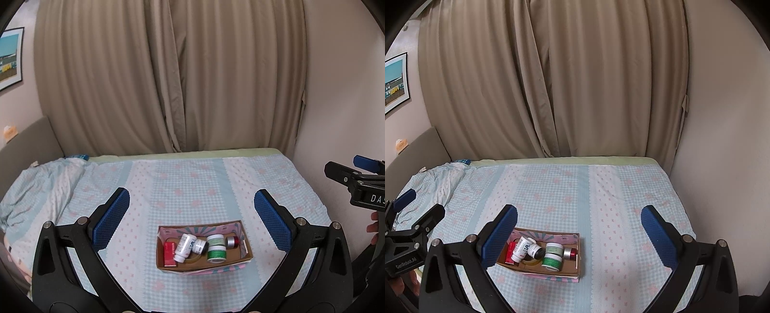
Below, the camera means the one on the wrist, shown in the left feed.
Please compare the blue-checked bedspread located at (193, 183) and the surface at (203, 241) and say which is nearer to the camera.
surface at (203, 241)
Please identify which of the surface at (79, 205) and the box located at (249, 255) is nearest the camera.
box located at (249, 255)
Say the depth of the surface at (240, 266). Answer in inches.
15.2
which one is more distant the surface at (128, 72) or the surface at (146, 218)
surface at (128, 72)
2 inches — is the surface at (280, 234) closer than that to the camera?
No.
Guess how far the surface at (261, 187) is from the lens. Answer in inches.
28.6
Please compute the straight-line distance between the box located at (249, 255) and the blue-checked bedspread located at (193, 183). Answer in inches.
19.3
